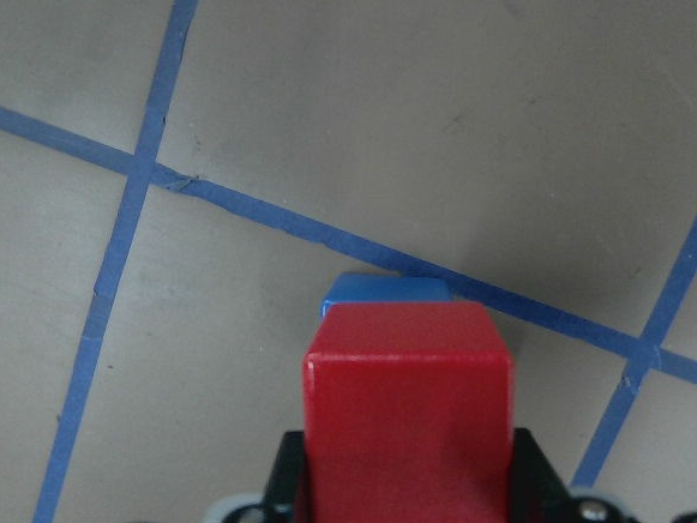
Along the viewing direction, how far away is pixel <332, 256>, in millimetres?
~248 millimetres
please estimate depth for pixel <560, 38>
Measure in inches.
~8.8 inches
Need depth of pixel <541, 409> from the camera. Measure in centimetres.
~25.1 centimetres
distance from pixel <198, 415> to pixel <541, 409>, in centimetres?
~16.0 centimetres
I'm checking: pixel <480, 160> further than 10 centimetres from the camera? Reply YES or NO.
YES
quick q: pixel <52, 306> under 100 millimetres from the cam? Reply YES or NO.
NO
